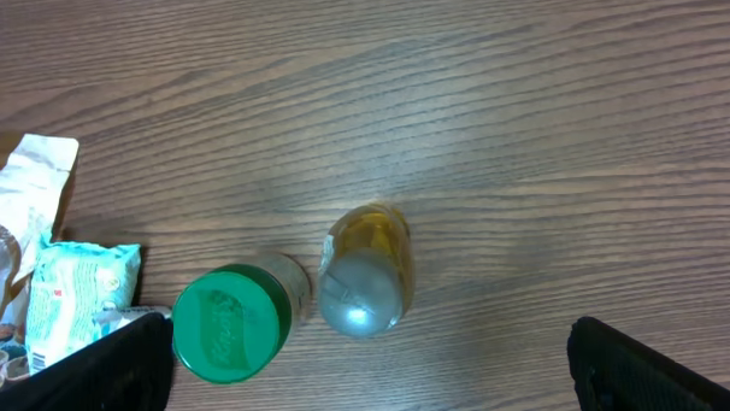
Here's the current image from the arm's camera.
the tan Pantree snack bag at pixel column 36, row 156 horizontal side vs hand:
Left
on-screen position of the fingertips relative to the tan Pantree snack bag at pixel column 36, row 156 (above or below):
Below
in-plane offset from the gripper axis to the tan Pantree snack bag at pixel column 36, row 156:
277 millimeters to the left and 31 millimeters down
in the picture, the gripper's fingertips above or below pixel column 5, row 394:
Above
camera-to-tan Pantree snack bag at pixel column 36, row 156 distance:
309 millimeters
